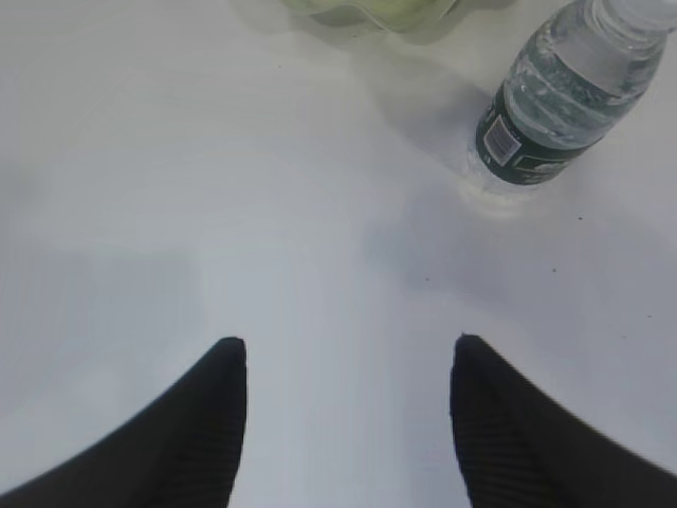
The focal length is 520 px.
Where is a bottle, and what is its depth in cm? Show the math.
Location: (586, 68)
Opposite edges: (524, 49), (618, 120)
Size in the image = sqrt((618 - 524)^2 + (120 - 49)^2) = 118 px
Real size: about 5.6 cm
Depth = focal length * real size / size in the image = 520 * 5.6 / 118 = 24.7 cm
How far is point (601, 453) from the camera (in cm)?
7.4
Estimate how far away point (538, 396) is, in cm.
9.1
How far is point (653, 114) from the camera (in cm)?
36.9
